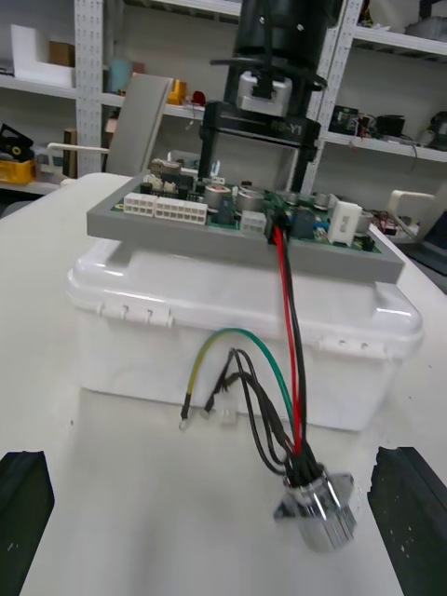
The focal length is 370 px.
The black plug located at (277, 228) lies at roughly twenty-two centimetres from the camera.
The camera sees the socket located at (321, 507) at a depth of eighteen centimetres.
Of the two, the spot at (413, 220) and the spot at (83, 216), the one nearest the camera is the spot at (83, 216).
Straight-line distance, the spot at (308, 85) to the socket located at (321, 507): thirty-four centimetres.
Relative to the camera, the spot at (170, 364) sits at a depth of twenty-eight centimetres.
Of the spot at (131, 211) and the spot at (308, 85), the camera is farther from the spot at (308, 85).
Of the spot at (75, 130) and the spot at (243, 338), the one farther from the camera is the spot at (75, 130).
